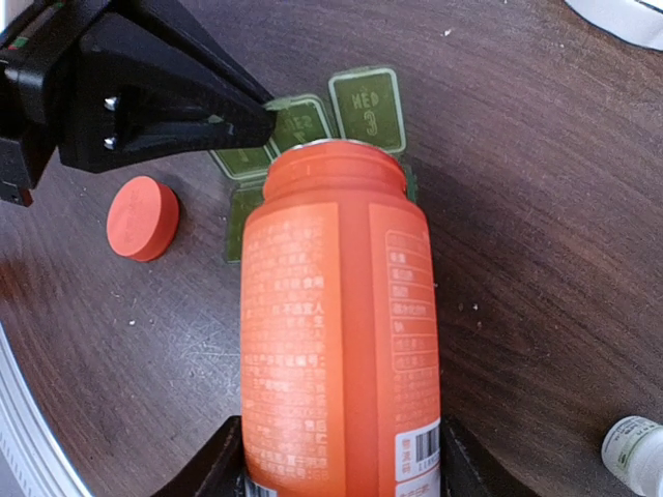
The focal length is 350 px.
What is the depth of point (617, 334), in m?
0.123
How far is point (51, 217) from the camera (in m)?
0.251
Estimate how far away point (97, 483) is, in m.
0.180
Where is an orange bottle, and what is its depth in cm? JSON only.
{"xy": [342, 361], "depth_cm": 6.6}
